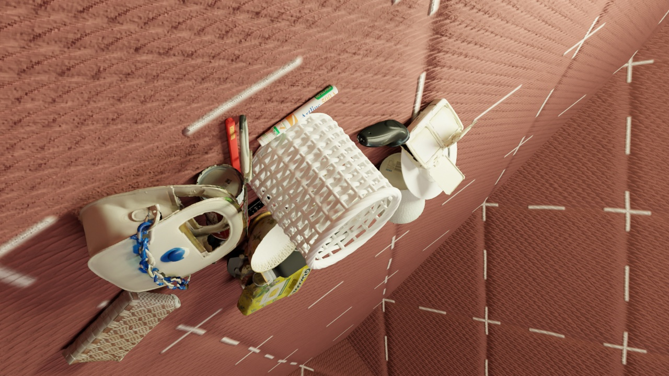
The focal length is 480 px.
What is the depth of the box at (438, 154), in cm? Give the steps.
Endpoints: (436, 99), (431, 198)
Actual size ≈ 21.5 cm
Size in the image = √((436 − 431)² + (198 − 99)²) = 99 px
Depth = focal length × actual size / size in the image = 480 × 21.5 / 99 = 104.2 cm
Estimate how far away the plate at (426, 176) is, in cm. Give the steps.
Endpoints: (400, 169), (459, 169)
Actual size ≈ 13.7 cm
Size in the image = 459 − 400 = 59 px
Depth = focal length × actual size / size in the image = 480 × 13.7 / 59 = 111.5 cm
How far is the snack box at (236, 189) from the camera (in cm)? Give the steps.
Endpoints: (209, 166), (228, 237)
Actual size ≈ 11.4 cm
Size in the image = √((228 − 209)² + (237 − 166)²) = 73 px
Depth = focal length × actual size / size in the image = 480 × 11.4 / 73 = 75.0 cm
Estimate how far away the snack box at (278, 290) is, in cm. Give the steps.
Endpoints: (237, 303), (310, 269)
Actual size ≈ 18.9 cm
Size in the image = √((310 − 237)² + (303 − 269)²) = 81 px
Depth = focal length × actual size / size in the image = 480 × 18.9 / 81 = 112.0 cm
